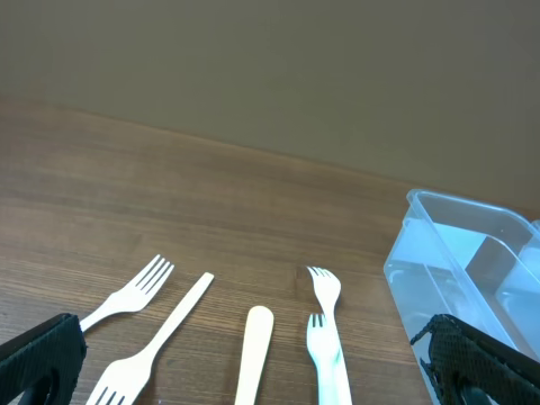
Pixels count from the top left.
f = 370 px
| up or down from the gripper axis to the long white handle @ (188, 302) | down |
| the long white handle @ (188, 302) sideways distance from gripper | left 0.060 m |
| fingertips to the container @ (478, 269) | 0.409 m |
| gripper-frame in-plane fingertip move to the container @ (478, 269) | right 0.252 m / down 0.178 m |
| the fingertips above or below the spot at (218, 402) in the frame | above |
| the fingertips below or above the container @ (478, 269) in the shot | below |
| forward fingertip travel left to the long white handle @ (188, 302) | 0.173 m |
